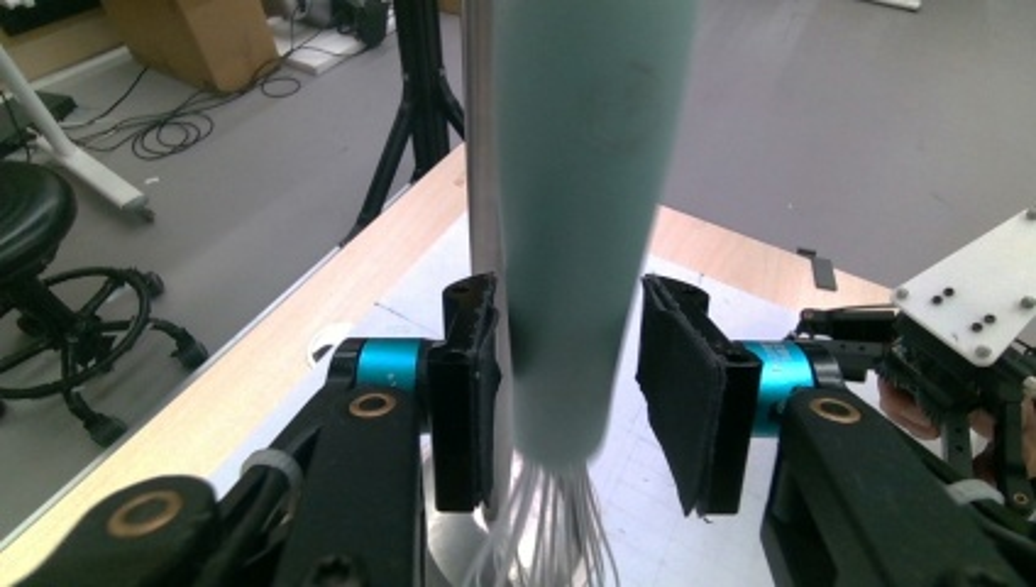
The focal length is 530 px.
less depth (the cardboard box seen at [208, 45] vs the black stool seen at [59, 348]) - the black stool
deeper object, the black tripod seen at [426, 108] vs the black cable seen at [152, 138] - the black cable
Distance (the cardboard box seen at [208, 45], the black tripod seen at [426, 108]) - 37.7 in
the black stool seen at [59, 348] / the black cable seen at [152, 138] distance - 37.0 in
